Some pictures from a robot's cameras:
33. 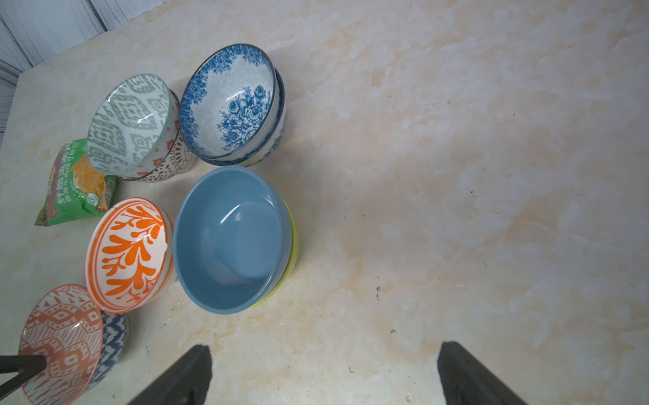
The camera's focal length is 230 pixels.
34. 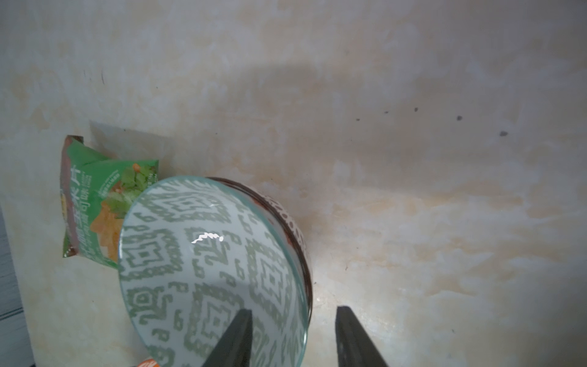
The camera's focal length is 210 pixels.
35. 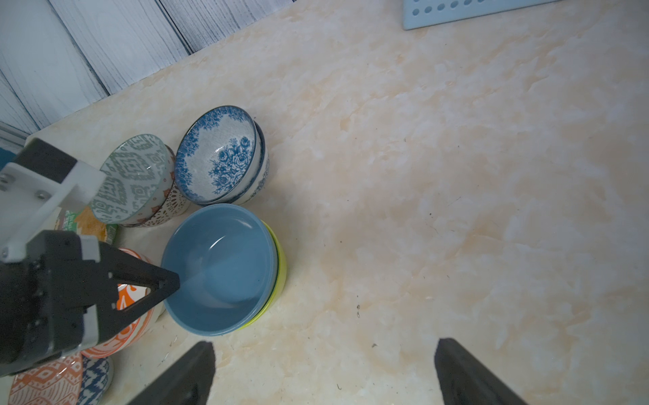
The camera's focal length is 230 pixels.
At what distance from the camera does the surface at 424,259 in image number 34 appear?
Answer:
The photo places the surface at 424,259 in image number 34 at a depth of 13.6 centimeters.
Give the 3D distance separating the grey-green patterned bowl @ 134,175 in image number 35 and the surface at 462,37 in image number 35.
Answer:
The distance separating the grey-green patterned bowl @ 134,175 in image number 35 and the surface at 462,37 in image number 35 is roughly 46.9 centimeters.
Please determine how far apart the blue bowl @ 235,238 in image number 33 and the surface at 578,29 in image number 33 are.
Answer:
Going straight from the blue bowl @ 235,238 in image number 33 to the surface at 578,29 in image number 33 covers 37.7 centimeters.
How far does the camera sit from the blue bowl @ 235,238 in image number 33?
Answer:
Measured from the camera, the blue bowl @ 235,238 in image number 33 is 24.1 centimeters away.
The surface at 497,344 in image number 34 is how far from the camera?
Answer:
The z-distance from the camera to the surface at 497,344 in image number 34 is 13.3 centimeters.
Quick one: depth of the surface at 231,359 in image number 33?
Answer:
From the look of it, the surface at 231,359 in image number 33 is 24.2 centimeters from the camera.
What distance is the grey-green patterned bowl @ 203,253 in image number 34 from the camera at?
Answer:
The camera's distance to the grey-green patterned bowl @ 203,253 in image number 34 comes out to 13.3 centimeters.
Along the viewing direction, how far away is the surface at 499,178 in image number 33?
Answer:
The surface at 499,178 in image number 33 lies at roughly 21.4 centimeters from the camera.
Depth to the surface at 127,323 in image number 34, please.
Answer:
The estimated depth of the surface at 127,323 in image number 34 from the camera is 27.6 centimeters.
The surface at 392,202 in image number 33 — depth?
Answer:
The surface at 392,202 in image number 33 lies at roughly 23.4 centimeters from the camera.
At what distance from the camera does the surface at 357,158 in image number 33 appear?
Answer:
The photo places the surface at 357,158 in image number 33 at a depth of 25.4 centimeters.
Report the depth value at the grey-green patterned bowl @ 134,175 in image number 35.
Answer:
The camera is separated from the grey-green patterned bowl @ 134,175 in image number 35 by 31.8 centimeters.
